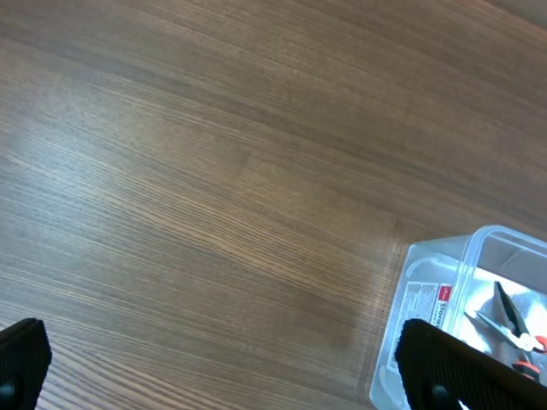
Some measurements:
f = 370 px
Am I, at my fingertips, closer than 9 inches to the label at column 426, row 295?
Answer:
No
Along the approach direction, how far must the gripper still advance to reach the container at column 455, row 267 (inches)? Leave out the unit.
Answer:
6.4
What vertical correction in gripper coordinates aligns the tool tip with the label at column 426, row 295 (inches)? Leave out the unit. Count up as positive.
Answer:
-5.1
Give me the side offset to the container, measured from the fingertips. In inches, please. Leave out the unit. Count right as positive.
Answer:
+7.0
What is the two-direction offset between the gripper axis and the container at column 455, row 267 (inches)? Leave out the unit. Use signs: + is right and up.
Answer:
+7.0, -3.7
